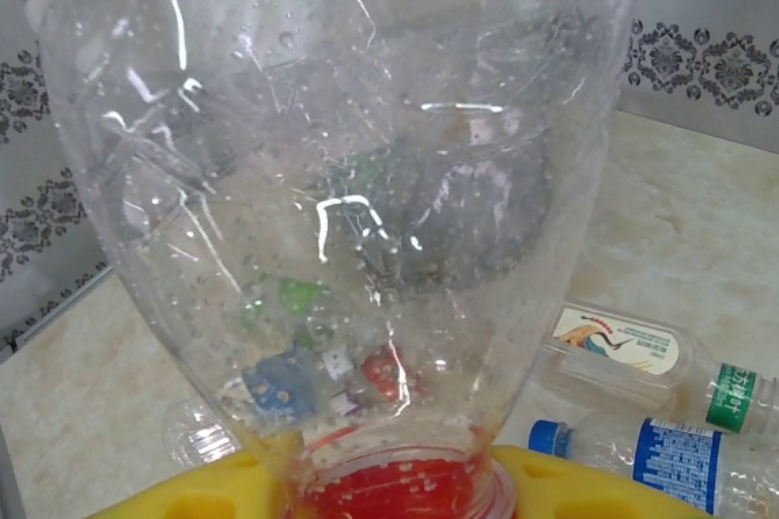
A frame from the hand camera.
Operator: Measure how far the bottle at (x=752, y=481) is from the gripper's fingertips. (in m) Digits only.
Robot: 0.286
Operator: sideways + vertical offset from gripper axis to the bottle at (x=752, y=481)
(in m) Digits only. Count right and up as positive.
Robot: (0.198, -0.155)
